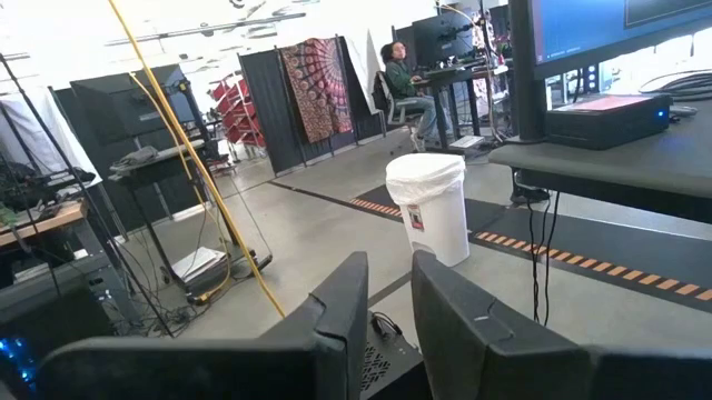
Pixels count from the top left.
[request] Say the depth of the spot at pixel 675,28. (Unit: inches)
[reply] roughly 19.3 inches
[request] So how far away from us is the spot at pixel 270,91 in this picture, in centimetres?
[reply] roughly 498.1 centimetres
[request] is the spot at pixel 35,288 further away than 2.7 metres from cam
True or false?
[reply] false
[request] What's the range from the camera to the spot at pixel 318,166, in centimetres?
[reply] roughly 516.6 centimetres
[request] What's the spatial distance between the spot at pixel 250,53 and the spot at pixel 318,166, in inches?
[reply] roughly 68.2 inches
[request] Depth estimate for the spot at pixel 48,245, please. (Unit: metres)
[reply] roughly 1.968 metres
